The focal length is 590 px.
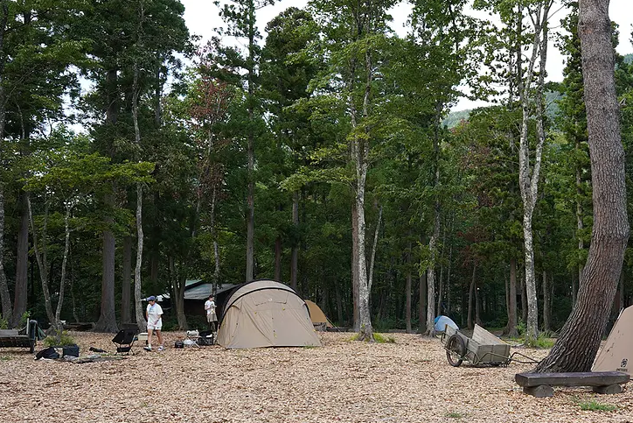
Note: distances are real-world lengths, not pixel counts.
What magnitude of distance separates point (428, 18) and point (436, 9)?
854 mm

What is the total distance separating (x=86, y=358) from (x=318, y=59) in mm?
12629

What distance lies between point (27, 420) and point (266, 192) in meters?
20.5

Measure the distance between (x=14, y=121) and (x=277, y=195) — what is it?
10.4 meters

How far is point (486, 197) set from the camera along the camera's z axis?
97.5 feet

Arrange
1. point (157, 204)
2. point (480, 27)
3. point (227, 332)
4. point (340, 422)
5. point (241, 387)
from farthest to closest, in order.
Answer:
point (157, 204), point (480, 27), point (227, 332), point (241, 387), point (340, 422)

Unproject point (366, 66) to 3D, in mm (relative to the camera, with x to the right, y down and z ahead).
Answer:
(1766, -4808, 20316)

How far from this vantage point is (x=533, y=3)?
62.4 ft

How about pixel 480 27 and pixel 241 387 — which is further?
pixel 480 27

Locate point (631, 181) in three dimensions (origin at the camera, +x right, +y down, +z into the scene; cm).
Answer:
(1664, -162, 2959)

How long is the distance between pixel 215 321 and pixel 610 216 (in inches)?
547

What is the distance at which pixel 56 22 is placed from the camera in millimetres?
22839

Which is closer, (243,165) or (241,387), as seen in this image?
(241,387)

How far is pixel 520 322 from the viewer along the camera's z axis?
27.0 m

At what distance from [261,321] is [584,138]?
18.0 metres

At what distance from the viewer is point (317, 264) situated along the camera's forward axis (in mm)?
34548

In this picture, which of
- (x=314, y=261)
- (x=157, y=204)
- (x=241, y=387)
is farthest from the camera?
(x=314, y=261)

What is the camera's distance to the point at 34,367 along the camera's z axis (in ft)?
43.7

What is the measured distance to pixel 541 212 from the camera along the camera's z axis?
27.2 metres

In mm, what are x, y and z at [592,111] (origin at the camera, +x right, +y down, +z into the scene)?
(4527, -1643, 9366)

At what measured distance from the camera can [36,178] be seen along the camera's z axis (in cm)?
1909

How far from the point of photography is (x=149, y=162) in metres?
21.0

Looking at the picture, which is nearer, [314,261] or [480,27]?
[480,27]
